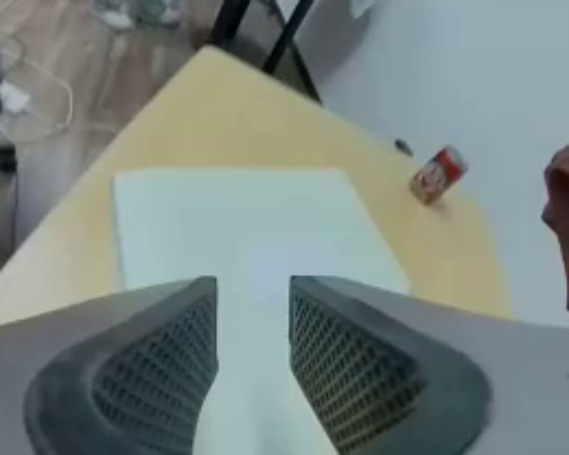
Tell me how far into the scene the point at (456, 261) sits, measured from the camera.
48.9cm
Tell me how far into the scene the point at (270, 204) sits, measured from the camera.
29.0cm
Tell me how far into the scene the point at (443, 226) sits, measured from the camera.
52.1cm
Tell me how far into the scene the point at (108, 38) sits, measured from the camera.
133.6cm
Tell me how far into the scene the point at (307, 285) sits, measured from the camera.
11.4cm
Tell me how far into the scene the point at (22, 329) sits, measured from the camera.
7.3cm
